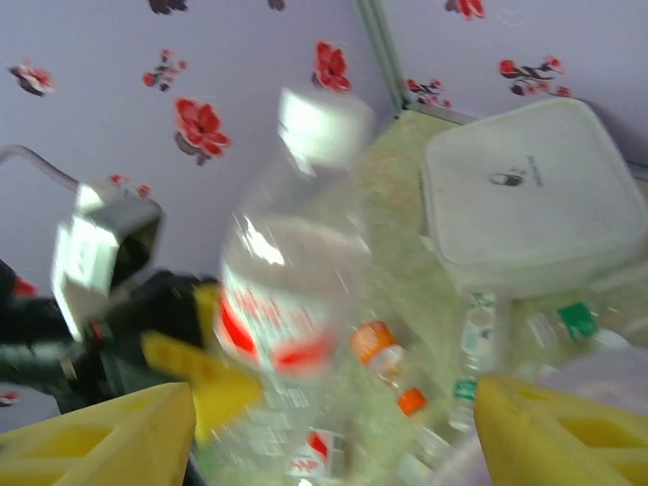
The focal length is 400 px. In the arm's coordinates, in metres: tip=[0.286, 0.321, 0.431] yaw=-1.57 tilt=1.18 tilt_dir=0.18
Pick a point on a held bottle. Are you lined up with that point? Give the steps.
Held bottle: pixel (294, 273)
Spot straight below the gripper: (436, 480)
Gap right in the image ~ -0.028 m
Gap up in the image ~ 0.063 m
Image right, in the arm's axes = (cos(yaw), sin(yaw)) = (cos(-1.57), sin(-1.57)) = (0.001, -1.000)
Image up, in the arm's axes = (-sin(yaw), cos(yaw)) = (1.000, 0.001)
Move = gap right * image right + gap up * image up = -0.028 * (0.001, -1.000) + 0.063 * (1.000, 0.001) = (0.063, 0.028) m
Target = tip + move = (0.286, 0.321) + (0.063, 0.028) = (0.349, 0.349) m
Length of the move = sqrt(0.063**2 + 0.028**2) = 0.069 m
Lined up (within 0.02 m)? 0.069 >= 0.02, so no
